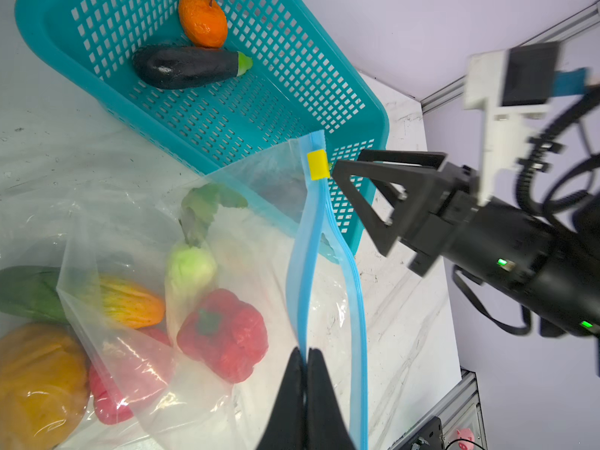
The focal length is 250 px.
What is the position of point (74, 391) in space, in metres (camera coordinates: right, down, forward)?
(-0.168, 0.116, 0.196)

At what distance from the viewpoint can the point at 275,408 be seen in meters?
0.068

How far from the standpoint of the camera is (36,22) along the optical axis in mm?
175

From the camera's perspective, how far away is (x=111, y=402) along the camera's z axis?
0.681ft

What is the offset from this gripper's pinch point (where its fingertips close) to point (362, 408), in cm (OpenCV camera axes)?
(3.8, 6.0, 6.8)

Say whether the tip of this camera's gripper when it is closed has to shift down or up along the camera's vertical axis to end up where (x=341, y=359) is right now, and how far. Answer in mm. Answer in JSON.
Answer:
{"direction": "down", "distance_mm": 158}

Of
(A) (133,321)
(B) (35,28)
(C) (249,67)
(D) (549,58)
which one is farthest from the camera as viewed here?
(C) (249,67)

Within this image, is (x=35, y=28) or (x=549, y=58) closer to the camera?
(x=549, y=58)

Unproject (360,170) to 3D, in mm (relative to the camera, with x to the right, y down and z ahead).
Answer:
(48, -40, 197)

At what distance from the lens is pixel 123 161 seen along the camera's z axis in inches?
11.11

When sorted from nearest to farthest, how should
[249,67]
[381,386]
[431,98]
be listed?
[249,67] → [381,386] → [431,98]

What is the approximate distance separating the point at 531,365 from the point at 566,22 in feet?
2.305

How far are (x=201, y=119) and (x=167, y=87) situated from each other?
0.168 feet

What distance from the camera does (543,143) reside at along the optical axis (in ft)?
0.514

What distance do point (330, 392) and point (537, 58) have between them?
19.6cm

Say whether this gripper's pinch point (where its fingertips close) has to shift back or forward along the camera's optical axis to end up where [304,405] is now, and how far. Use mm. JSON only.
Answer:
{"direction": "back", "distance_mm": 23}

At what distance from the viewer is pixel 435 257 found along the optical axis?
0.175 m

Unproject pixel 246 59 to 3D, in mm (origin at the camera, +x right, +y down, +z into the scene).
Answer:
(-75, -221, 361)

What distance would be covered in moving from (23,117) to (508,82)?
395 mm

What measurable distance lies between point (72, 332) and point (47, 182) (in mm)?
136

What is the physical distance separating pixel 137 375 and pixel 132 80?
0.285m

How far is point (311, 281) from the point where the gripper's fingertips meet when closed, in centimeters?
2.9

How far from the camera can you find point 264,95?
15.56 inches

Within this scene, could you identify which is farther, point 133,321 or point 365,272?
point 365,272

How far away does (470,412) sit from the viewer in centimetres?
64.2

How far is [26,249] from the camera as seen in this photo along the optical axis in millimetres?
233

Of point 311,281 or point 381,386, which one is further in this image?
point 381,386
